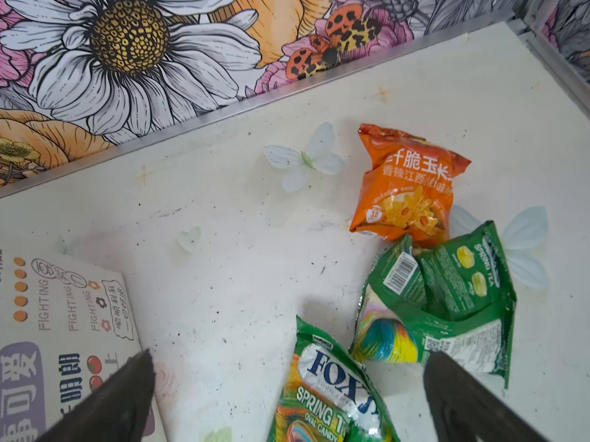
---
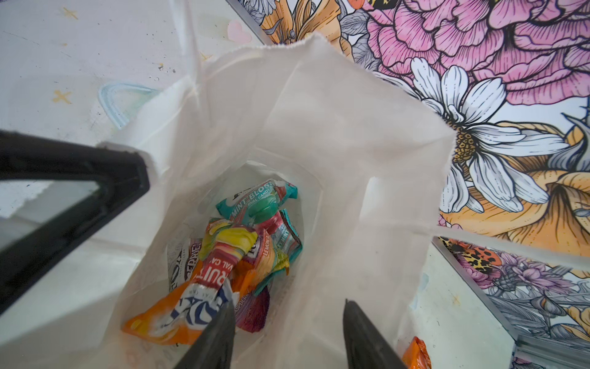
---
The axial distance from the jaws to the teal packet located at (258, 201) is 0.18 m.
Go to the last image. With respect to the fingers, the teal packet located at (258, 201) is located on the left.
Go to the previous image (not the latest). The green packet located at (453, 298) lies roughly 0.19 m from the fingertips.
